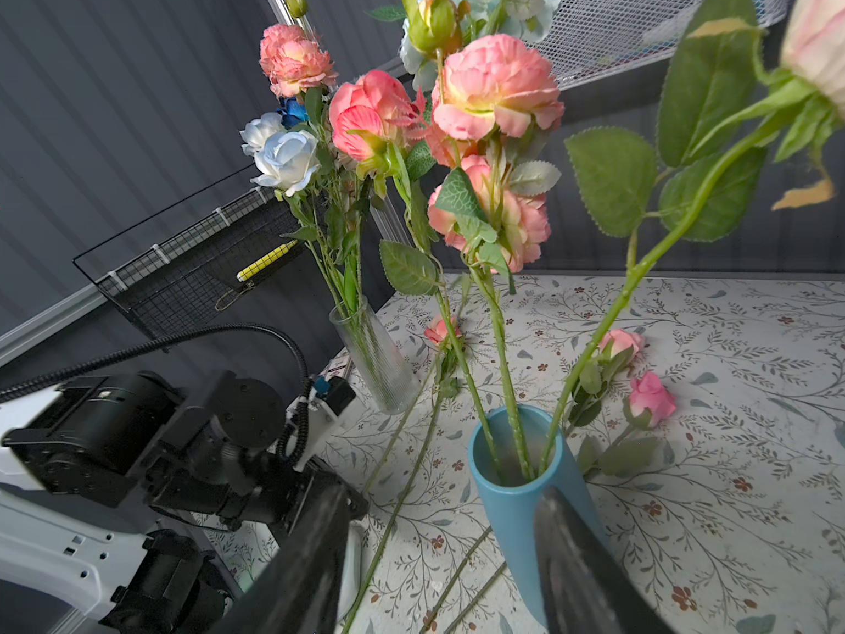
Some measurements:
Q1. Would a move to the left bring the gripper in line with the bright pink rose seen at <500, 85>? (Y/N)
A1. N

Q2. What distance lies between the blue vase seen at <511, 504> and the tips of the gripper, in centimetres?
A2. Roughly 17.9 centimetres

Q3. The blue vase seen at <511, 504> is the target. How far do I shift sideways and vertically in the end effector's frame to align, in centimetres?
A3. Right: 4.8 centimetres, down: 14.1 centimetres

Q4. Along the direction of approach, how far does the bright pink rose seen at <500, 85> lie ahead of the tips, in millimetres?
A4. Roughly 147 millimetres

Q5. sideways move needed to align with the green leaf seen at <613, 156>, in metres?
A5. Right: 0.065 metres

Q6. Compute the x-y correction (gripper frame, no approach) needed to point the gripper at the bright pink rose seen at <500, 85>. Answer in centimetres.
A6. Right: 3.1 centimetres, up: 9.2 centimetres

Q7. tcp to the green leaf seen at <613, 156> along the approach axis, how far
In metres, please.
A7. Roughly 0.082 metres

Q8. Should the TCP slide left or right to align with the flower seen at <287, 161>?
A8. Left

